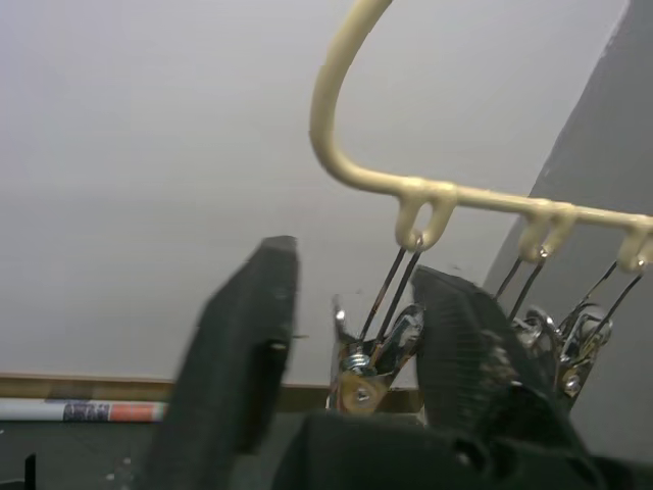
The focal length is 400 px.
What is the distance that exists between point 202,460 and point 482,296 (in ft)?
0.200

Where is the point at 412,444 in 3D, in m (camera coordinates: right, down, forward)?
(0.010, 0.024, 0.048)

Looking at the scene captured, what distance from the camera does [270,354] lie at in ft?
0.231

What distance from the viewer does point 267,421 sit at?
0.071 metres

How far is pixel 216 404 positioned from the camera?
0.062 metres

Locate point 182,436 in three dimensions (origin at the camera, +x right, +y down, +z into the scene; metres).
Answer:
(-0.021, 0.027, 0.057)

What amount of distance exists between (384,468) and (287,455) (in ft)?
0.046

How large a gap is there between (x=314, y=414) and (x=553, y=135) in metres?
0.951

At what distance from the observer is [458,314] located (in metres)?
0.080

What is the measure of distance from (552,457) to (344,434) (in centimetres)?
2.6

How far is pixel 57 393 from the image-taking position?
0.878m

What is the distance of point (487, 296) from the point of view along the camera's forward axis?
8.4 cm

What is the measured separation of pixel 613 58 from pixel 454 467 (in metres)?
0.924

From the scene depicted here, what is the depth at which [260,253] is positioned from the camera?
91 mm

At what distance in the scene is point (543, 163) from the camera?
857 mm

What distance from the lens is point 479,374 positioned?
68mm

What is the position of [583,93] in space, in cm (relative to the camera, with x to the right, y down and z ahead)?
(50.9, -30.4, 77.7)
